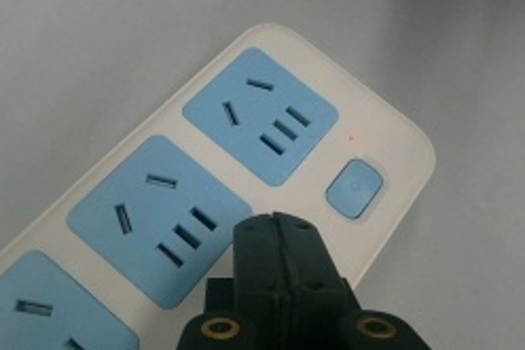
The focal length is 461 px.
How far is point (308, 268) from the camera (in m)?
0.081
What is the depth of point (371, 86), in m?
0.176
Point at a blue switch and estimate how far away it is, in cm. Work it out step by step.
Position in the image: (355, 188)
Opposite edges: (339, 176), (372, 203)
Apparent size = √((372 - 339)² + (203 - 176)²) = 43 px
Physical size ≈ 1.1 cm
Distance from the camera = focal length · physical size / apparent size = 461 · 1.1 / 43 = 11.8 cm
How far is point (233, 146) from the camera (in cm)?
12.3
